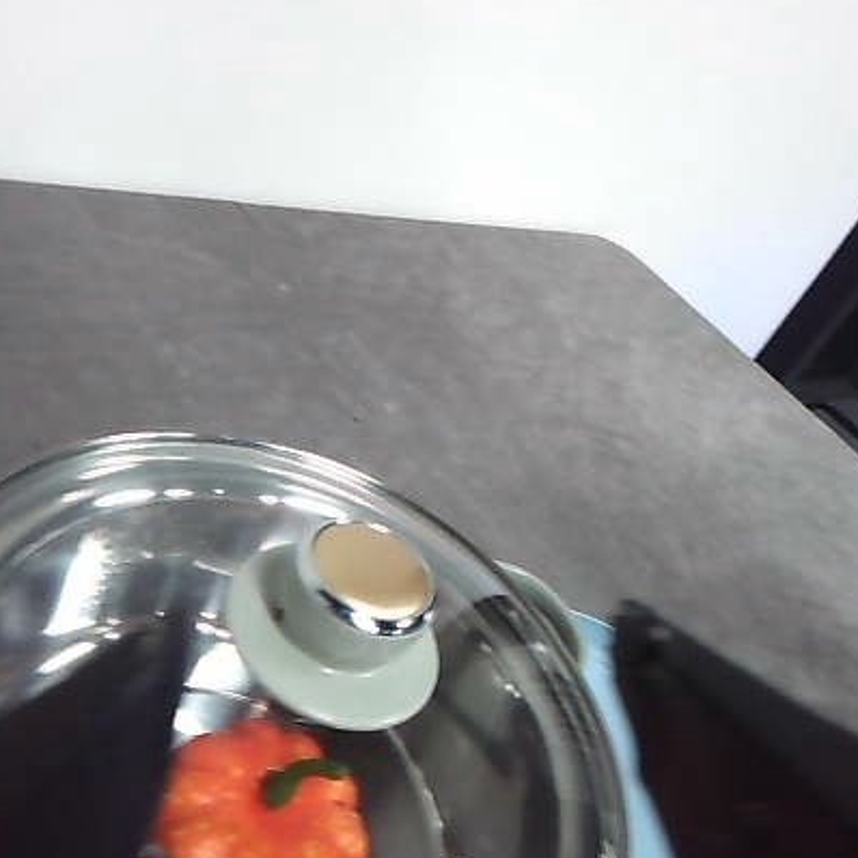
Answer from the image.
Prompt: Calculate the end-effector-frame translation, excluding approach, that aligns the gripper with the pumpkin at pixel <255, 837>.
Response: 42 mm left; 131 mm down

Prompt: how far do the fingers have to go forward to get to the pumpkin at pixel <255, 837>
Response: 106 mm

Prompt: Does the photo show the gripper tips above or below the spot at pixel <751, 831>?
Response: above

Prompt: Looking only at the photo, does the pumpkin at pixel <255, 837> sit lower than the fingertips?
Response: yes

